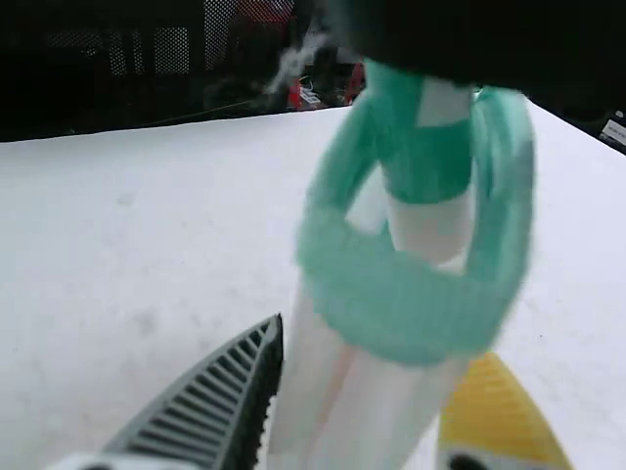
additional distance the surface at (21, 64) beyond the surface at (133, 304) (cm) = 20.2
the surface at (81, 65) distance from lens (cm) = 53.0
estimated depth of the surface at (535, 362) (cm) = 31.1
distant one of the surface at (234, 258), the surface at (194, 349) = surface at (234, 258)
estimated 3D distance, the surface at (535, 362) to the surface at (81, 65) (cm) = 56.6
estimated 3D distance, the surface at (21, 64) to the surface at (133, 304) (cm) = 38.0
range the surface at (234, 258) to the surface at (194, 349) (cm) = 8.5
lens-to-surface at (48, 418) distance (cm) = 24.1
